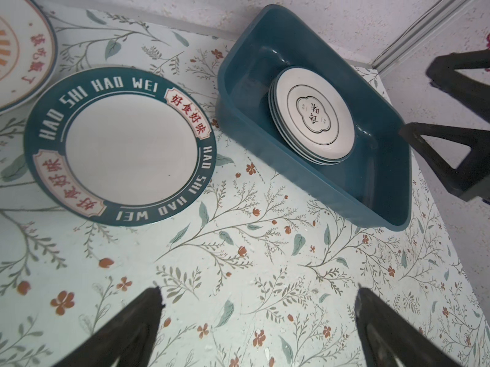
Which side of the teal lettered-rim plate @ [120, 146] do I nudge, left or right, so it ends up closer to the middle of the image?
left
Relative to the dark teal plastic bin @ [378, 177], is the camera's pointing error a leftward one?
yes
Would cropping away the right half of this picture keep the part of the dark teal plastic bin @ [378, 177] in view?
no
